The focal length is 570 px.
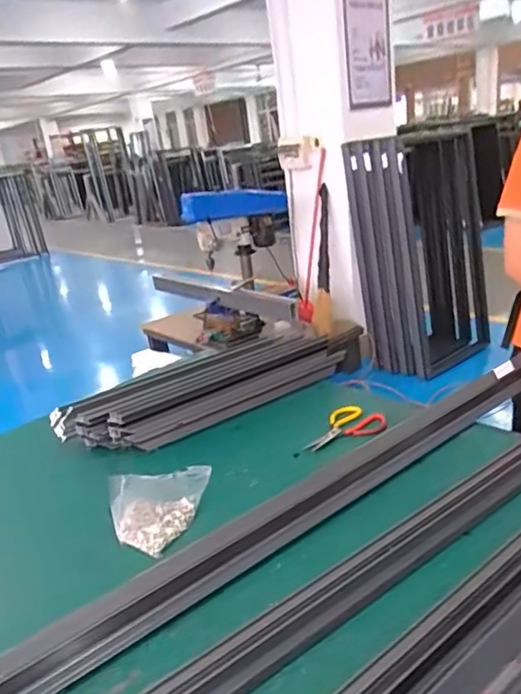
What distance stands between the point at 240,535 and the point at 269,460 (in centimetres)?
39.2

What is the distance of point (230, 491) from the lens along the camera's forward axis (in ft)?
3.848

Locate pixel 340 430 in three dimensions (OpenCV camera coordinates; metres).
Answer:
(0.182, 0.190, 1.278)

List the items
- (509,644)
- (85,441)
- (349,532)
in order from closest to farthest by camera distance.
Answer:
(509,644) < (349,532) < (85,441)

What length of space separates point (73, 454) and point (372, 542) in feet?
2.415

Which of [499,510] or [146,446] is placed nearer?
[499,510]

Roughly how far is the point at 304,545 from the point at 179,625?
0.238m

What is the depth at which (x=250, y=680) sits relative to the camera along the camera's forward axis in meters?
0.697

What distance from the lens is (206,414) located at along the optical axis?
1.359 meters

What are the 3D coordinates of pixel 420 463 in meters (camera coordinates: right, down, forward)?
(0.323, 0.235, 1.124)

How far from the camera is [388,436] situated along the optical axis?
3.704ft

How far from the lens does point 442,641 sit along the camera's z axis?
68.9 centimetres

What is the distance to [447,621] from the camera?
28.30 inches

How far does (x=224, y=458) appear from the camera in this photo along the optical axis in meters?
1.284

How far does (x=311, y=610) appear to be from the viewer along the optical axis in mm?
756

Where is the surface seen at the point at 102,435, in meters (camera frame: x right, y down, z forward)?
(-0.358, 0.202, 1.296)

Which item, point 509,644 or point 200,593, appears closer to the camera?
point 509,644

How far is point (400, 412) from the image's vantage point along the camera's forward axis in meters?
1.301

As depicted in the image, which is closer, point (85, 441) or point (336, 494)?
point (336, 494)

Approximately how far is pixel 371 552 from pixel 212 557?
0.245 metres

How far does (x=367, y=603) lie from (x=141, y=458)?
677mm

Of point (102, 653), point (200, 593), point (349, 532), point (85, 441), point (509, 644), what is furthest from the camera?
point (85, 441)

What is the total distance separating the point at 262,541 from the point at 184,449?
1.464 ft
